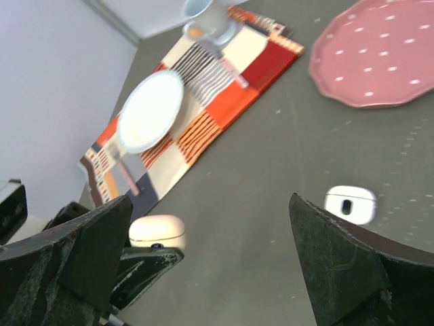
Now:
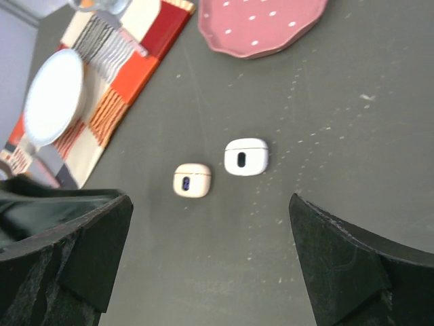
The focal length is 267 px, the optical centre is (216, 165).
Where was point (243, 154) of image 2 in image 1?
[349, 202]
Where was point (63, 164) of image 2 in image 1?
[145, 173]
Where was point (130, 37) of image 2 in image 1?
[231, 67]
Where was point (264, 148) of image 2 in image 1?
[372, 200]
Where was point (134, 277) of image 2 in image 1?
[205, 299]
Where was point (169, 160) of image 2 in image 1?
[259, 192]
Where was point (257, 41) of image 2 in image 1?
[372, 93]
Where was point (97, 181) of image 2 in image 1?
[177, 197]
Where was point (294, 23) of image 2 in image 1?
[418, 81]
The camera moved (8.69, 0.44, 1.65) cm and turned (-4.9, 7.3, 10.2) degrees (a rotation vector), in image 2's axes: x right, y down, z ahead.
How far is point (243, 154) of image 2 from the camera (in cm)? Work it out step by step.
In image 1: (349, 202)
Lens distortion: small
Corrected for the turn = (349, 202) rotated by (4.9, -7.3, -10.2) degrees = (311, 158)
Disparity in x = 311 - 243 = 68 px
Pixels from centre = 311 - 216 = 95 px
Depth = (focal length * move right - pixels from centre * move ahead) / disparity = (267 * 8.69 - 95 * 1.65) / 68 = (2320.23 - 156.75) / 68 = 2163.48 / 68 = 31.8 cm
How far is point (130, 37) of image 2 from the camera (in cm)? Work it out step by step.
In image 1: (231, 67)
Lens distortion: small
Corrected for the turn = (231, 67) rotated by (4.9, -7.3, -10.2) degrees = (177, 42)
Disparity in x = 177 - 130 = 47 px
Pixels from centre = 177 - 216 = -39 px
Depth = (focal length * move right - pixels from centre * move ahead) / disparity = (267 * 8.69 - (-39) * 1.65) / 47 = (2320.23 - (-64.35)) / 47 = 2384.58 / 47 = 50.7 cm
